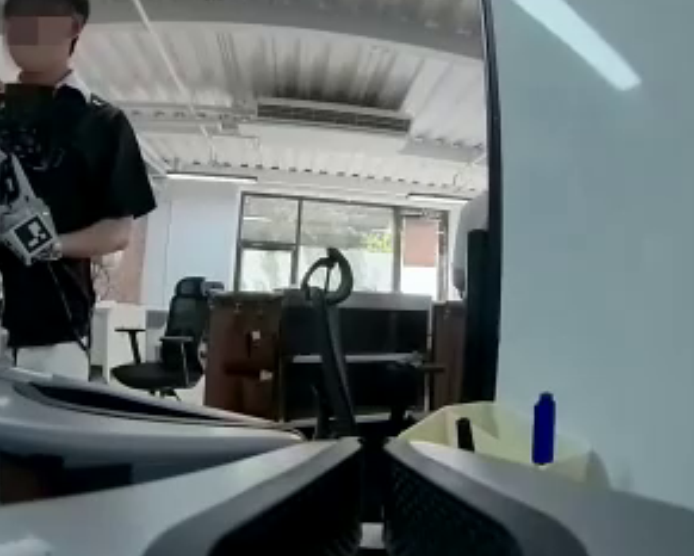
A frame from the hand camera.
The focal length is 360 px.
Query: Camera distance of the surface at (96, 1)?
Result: Measured from the camera, the surface at (96, 1) is 1.813 metres away.
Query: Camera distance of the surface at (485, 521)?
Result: Measured from the camera, the surface at (485, 521) is 0.063 metres away.
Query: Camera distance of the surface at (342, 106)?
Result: Measured from the camera, the surface at (342, 106) is 2.972 metres away.
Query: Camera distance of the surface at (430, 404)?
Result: Measured from the camera, the surface at (430, 404) is 1.751 metres away.
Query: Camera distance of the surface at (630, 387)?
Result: Measured from the camera, the surface at (630, 387) is 0.181 metres away.
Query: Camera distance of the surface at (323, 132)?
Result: Measured from the camera, the surface at (323, 132) is 3.085 metres away.
